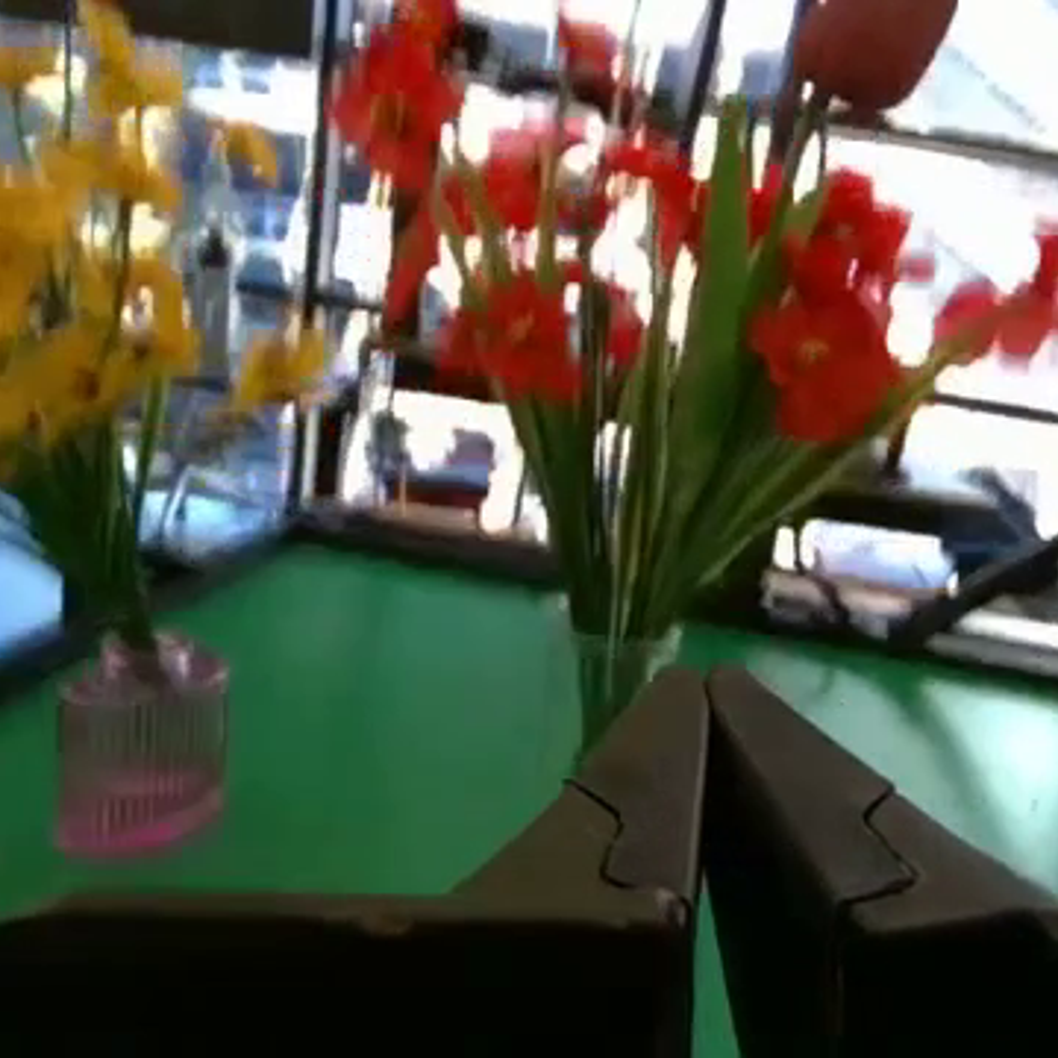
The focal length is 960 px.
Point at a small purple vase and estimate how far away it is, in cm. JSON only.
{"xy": [145, 706], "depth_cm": 36.4}
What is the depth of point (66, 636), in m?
0.533
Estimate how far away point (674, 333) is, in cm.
27.1
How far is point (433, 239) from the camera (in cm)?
26.4
